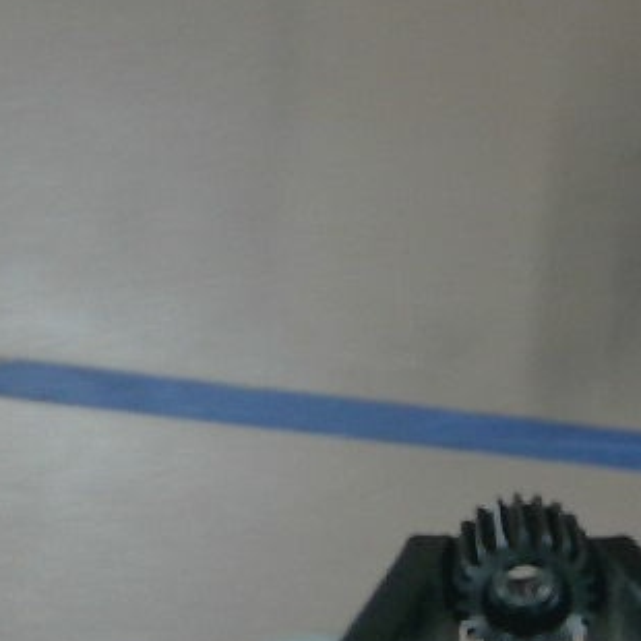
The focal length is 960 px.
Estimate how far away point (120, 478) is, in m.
0.228
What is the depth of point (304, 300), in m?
0.219
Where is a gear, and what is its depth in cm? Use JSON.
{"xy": [522, 573], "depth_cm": 14.3}
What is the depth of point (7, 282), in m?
0.219
